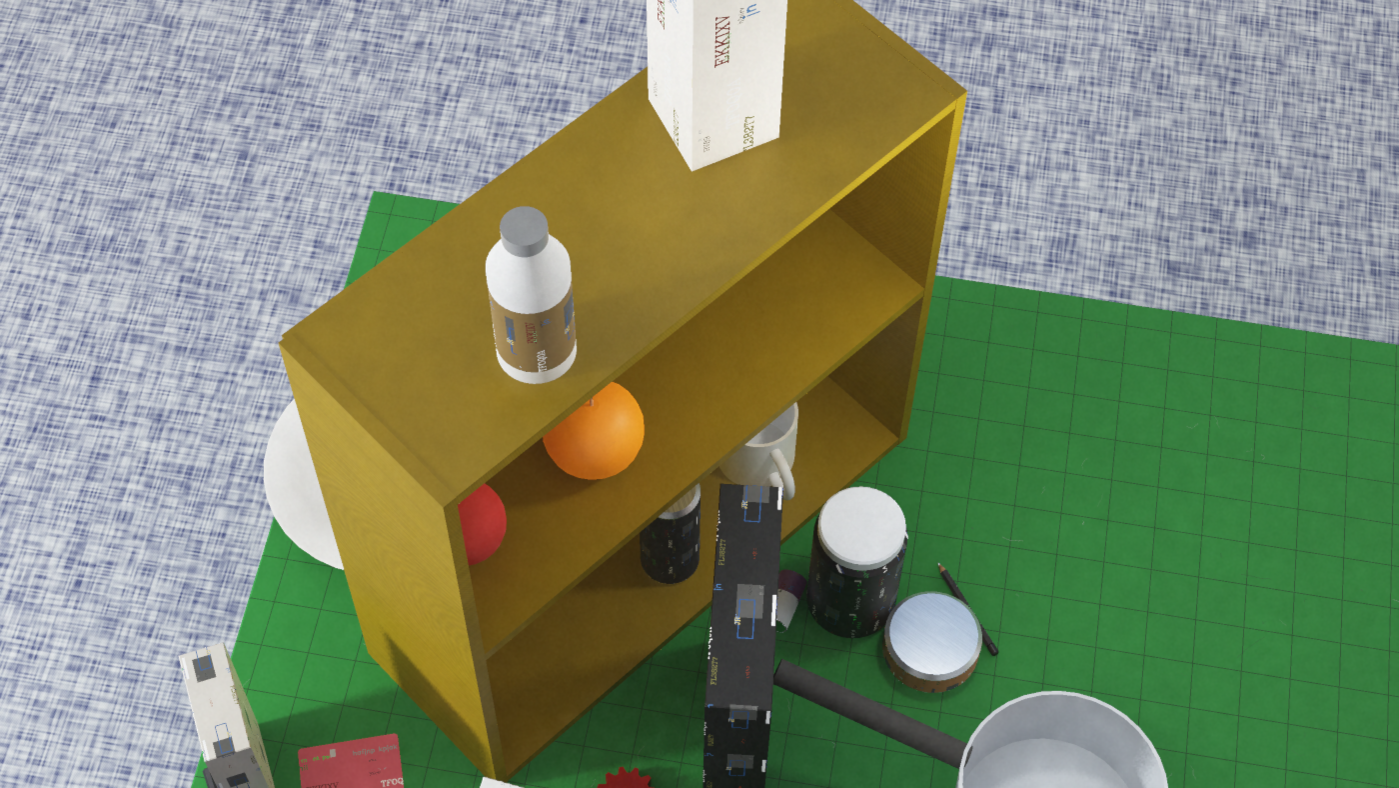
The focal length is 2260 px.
[request] The bottle at (531, 299) or the box at (225, 720): which one is nearer the camera?
[reply] the bottle
[request] From the camera, how far is the pencil at (961, 597)?
[reply] 6.6 ft
[request] Give the depth of pixel (45, 17) relative to the camera.
[reply] 10.3 ft
